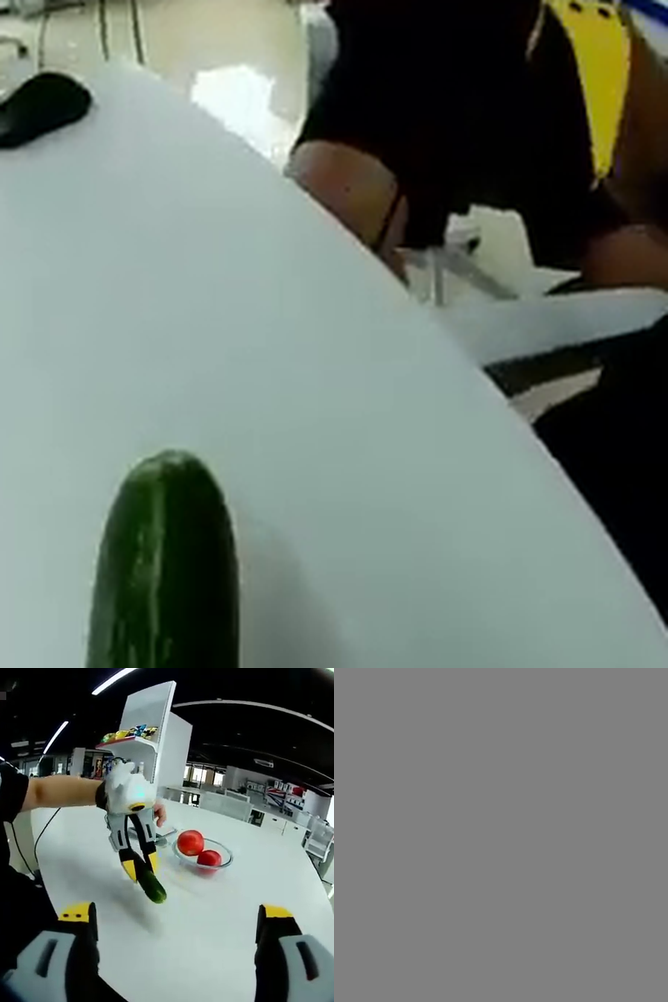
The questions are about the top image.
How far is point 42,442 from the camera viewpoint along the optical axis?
0.719 feet

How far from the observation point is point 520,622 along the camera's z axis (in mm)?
195

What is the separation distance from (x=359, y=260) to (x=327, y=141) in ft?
1.533

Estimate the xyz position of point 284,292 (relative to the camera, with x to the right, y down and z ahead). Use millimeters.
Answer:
(-23, -19, 295)

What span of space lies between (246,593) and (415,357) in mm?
131

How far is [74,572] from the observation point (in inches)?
7.23

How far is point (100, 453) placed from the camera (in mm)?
219

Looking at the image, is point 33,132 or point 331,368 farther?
point 33,132

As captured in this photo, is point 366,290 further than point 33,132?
No

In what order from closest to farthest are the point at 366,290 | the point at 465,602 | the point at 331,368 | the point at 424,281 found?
the point at 465,602 < the point at 331,368 < the point at 366,290 < the point at 424,281

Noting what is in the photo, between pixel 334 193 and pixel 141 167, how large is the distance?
13.49 inches

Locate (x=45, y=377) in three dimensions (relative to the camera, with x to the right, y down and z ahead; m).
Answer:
(-0.122, 0.016, 0.242)

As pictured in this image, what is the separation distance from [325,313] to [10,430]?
0.149 meters

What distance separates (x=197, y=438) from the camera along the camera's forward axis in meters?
0.229

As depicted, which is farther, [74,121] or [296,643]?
[74,121]

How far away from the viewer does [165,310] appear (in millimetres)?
278

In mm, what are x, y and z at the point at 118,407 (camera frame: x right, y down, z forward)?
(-86, 29, 236)

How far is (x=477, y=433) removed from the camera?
0.250 metres

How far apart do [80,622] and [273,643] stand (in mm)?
64

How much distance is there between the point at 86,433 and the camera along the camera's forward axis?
22.5 cm

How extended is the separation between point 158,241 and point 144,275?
0.030 meters

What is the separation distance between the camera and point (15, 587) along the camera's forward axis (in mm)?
175

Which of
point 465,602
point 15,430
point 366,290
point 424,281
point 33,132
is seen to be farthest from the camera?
point 424,281
